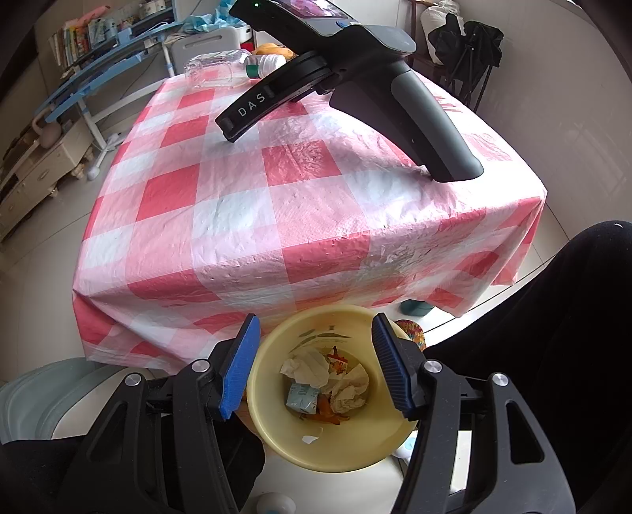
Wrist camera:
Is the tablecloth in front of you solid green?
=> No, it isn't.
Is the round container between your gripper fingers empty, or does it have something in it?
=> It has some crumpled paper and wrappers in it.
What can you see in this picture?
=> Two gripper fingers with blue pads are over a yellow bin holding trash, in front of a table with a red and white checked cloth on which a black handheld device marked DAS is visible, with a blue desk and a drawer unit in the background.
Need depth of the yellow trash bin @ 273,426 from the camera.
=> 10.3 inches.
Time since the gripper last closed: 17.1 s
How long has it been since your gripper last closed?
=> 17.1 s
